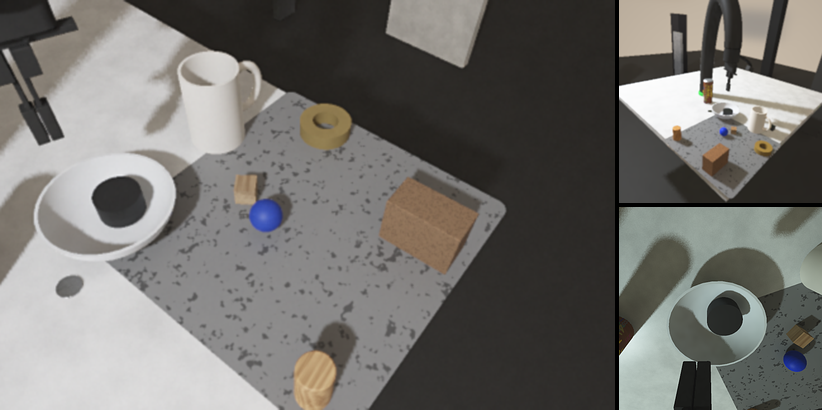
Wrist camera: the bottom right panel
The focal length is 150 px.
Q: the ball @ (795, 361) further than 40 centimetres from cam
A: Nope
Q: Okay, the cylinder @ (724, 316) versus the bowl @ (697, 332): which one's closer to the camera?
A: The cylinder
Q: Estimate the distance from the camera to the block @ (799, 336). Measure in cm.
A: 24.2 centimetres
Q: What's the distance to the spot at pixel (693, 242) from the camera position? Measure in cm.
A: 19.2 centimetres
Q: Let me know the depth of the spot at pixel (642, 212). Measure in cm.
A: 17.2 centimetres
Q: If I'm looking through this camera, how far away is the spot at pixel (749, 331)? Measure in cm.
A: 23.5 centimetres
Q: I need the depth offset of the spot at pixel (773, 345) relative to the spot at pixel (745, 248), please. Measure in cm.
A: 7.4 centimetres
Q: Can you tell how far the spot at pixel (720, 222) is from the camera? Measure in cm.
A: 18.5 centimetres
